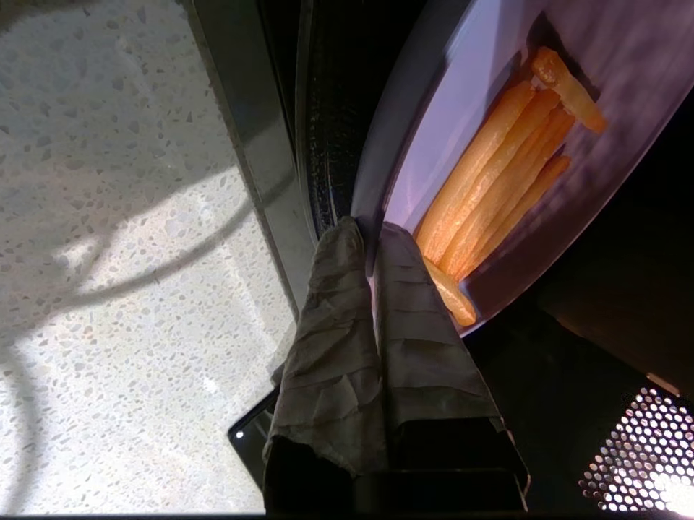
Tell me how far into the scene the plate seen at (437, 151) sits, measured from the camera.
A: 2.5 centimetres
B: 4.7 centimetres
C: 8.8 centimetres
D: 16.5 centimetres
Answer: D
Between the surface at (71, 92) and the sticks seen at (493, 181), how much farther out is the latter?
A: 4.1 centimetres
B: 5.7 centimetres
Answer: B
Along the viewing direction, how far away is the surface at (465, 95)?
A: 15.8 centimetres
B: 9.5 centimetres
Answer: A
